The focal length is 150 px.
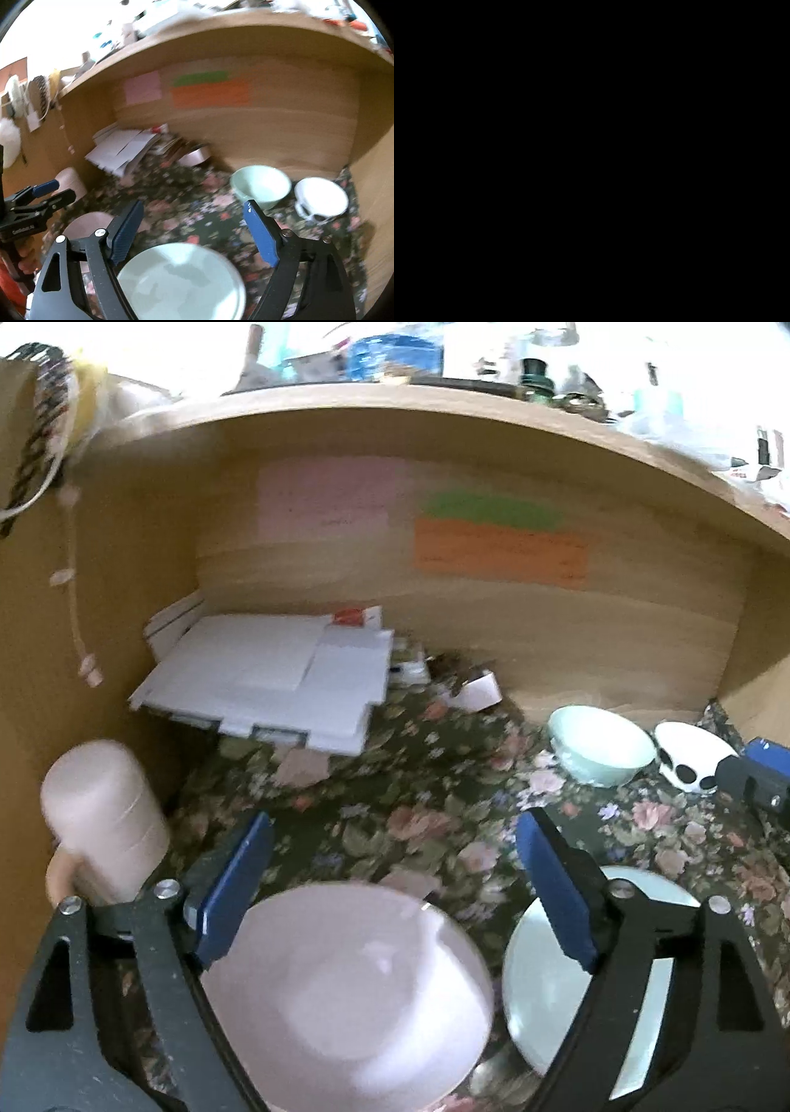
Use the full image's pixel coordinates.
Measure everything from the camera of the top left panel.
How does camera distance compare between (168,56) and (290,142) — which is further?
(290,142)

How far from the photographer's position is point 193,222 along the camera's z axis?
31.4 centimetres

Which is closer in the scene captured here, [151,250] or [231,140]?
[151,250]

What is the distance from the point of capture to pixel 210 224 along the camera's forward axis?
11.86 inches

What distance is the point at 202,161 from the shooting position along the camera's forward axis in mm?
377

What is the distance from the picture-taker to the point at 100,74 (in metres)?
0.21

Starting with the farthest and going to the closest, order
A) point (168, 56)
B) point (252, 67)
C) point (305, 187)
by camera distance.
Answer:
point (305, 187), point (252, 67), point (168, 56)

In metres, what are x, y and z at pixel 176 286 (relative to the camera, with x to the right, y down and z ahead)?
(-0.028, 0.201, 0.189)

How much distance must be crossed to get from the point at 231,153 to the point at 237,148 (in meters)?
0.02

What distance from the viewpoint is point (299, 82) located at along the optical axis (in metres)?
0.24

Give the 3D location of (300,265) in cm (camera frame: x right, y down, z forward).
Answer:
(19.2, 18.3, 17.3)

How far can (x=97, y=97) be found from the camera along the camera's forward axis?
16.17 inches

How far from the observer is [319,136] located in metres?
0.28

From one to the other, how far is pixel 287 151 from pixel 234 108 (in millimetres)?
179

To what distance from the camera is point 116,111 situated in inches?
19.41

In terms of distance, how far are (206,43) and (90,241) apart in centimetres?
23.7

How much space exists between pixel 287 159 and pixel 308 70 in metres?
0.24
